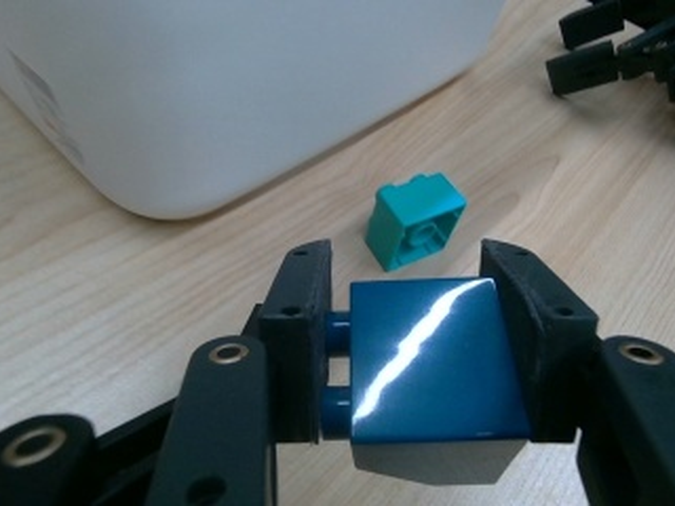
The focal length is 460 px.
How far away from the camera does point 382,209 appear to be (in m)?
0.179

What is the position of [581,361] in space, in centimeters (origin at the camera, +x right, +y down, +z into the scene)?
(4.0, 1.8, 7.2)

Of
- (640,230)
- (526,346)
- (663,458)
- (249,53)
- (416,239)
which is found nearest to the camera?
(663,458)

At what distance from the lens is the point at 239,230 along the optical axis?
197 mm

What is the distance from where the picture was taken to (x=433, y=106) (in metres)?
0.271

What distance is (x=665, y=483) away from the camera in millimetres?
46

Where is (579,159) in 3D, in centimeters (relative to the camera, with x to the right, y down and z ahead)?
(14.2, -5.5, 26.0)

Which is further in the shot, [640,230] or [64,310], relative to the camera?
[640,230]

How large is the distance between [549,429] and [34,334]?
16.2 centimetres

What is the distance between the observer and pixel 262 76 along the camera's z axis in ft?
0.506

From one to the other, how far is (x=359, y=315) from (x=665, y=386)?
5.1 cm

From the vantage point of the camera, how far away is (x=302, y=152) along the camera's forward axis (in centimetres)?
20.4

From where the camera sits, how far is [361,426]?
0.077 metres

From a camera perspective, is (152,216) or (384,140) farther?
(384,140)

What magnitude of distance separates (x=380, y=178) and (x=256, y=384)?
0.176 meters

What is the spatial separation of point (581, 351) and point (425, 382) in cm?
2.7

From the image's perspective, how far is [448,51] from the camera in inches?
9.51

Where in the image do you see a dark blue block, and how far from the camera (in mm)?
(435, 365), 83 mm
